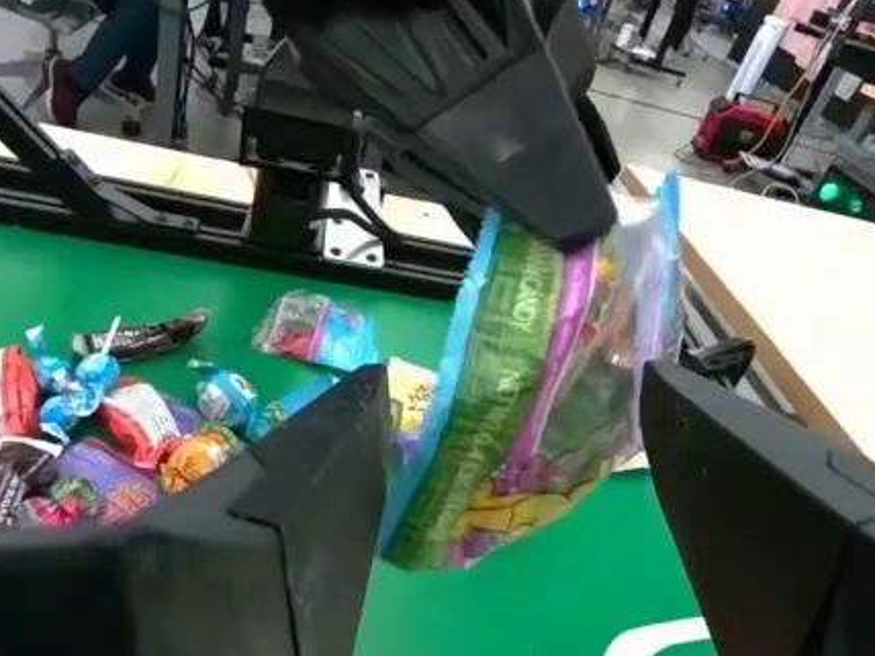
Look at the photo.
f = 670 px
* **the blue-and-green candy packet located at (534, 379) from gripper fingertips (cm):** 0.6
